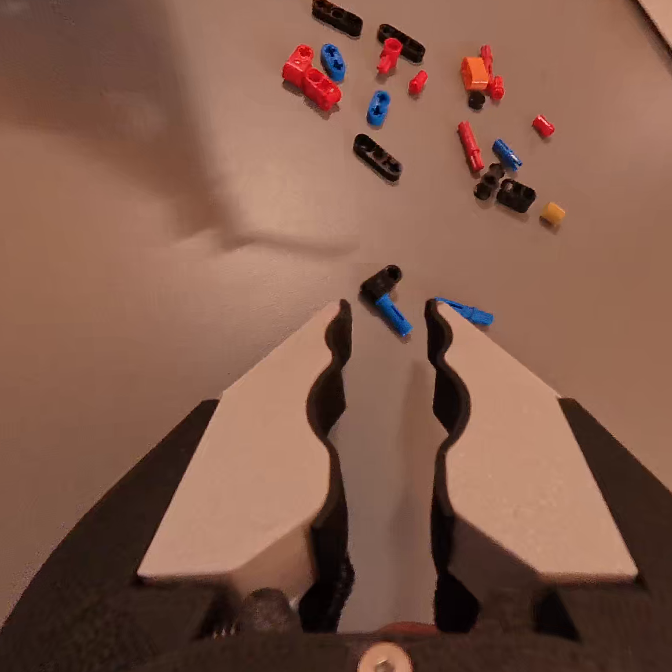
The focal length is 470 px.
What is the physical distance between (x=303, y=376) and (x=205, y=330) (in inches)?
2.79

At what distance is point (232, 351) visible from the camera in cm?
16.0

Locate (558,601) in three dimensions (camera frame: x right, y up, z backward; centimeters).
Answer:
(3.0, -3.5, -5.7)

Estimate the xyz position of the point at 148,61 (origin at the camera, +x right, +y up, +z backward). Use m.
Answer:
(-0.069, 0.104, -0.193)

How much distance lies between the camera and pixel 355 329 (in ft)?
0.551

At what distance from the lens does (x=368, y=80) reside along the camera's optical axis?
0.207 metres

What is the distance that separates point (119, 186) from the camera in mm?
174

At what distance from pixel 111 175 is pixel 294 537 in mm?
154

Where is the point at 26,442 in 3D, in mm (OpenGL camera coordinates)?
(-86, -31, -144)

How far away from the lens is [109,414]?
149 mm

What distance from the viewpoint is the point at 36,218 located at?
0.545ft

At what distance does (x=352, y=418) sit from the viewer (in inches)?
6.19

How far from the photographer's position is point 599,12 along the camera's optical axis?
0.247 metres

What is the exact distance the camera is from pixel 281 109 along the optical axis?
195mm

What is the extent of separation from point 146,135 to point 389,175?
0.296 feet
